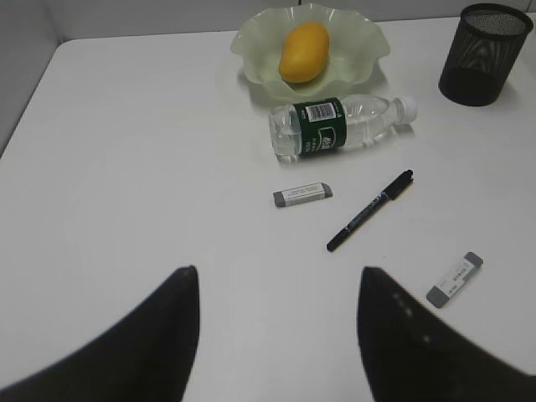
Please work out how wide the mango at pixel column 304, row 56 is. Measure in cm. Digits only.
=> 6.3
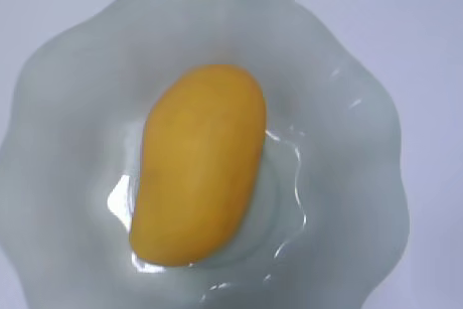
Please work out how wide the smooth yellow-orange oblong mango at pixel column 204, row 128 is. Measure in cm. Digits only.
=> 6.4
